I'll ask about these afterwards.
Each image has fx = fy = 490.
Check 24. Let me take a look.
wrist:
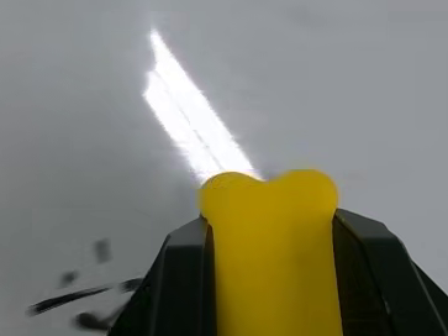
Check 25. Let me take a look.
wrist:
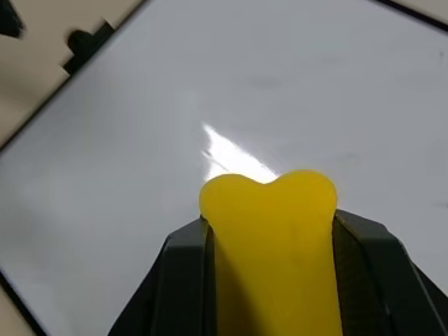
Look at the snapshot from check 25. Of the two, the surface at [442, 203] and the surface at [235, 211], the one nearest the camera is the surface at [235, 211].
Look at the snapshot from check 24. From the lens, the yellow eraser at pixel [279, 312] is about 8.6 cm away.
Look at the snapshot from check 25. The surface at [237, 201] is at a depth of 9.9 cm.
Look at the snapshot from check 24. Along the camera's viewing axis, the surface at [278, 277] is 9.0 cm out.
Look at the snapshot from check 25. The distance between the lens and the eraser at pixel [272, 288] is 9.1 cm.
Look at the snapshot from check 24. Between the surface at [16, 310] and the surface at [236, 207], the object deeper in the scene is the surface at [16, 310].
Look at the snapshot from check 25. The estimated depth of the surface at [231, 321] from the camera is 9.1 cm.
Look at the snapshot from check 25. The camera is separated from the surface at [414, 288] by 6.9 cm.
